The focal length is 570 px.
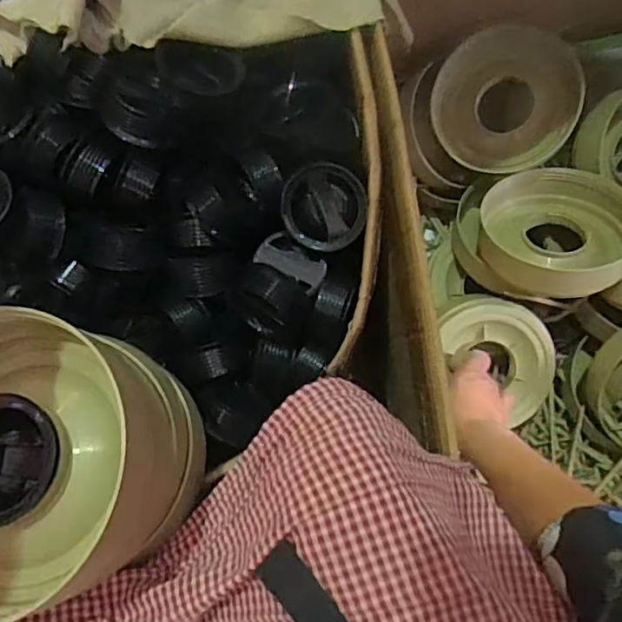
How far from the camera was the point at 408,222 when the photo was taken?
1.463 feet

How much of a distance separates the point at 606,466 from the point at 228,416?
1.564 ft

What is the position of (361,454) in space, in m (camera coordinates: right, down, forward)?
(0.029, 0.081, 0.324)

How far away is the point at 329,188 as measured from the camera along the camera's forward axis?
1.579 ft

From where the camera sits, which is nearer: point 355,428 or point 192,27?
point 355,428

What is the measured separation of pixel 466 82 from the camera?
67.7 centimetres

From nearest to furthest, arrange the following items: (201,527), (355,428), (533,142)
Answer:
(355,428)
(201,527)
(533,142)

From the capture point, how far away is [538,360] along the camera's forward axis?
0.659 meters

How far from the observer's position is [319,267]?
48.6 centimetres

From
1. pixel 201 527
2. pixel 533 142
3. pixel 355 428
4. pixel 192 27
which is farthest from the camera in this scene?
pixel 533 142

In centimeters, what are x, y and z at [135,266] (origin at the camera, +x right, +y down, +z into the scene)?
(-14.7, -3.7, 47.8)

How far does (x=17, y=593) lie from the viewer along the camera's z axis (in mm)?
316

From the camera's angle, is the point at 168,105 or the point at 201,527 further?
the point at 168,105

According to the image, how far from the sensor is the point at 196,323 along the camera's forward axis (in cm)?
48.4

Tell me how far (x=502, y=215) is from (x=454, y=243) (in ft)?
0.235

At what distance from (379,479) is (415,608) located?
0.066m

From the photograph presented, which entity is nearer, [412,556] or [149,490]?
[412,556]

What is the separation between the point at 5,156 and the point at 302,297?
266 millimetres

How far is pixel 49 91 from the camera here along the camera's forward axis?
18.13 inches

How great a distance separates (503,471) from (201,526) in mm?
242

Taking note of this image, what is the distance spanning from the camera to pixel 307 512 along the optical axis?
1.018 ft

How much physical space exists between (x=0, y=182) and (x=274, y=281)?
23.5cm

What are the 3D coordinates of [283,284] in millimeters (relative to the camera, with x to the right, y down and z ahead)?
(-23, -22, 486)
